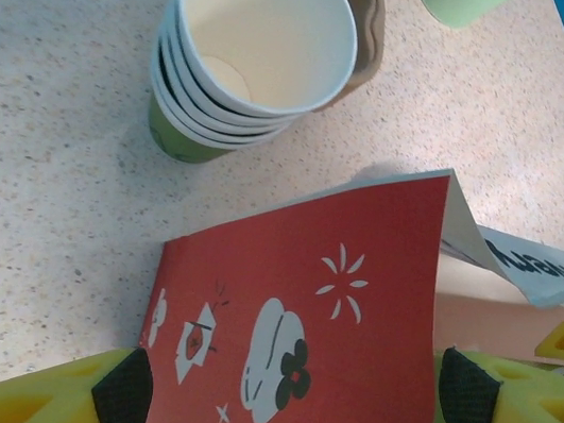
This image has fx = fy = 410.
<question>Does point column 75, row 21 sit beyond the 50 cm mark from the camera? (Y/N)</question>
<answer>N</answer>
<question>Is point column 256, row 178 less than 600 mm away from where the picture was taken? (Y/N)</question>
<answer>Y</answer>
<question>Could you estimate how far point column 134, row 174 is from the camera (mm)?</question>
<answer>around 319 mm</answer>
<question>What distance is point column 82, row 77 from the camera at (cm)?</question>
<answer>around 31.1 cm</answer>
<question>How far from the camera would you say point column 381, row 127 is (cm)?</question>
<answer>around 42.9 cm</answer>
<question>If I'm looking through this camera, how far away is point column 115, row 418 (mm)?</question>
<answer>around 77 mm</answer>
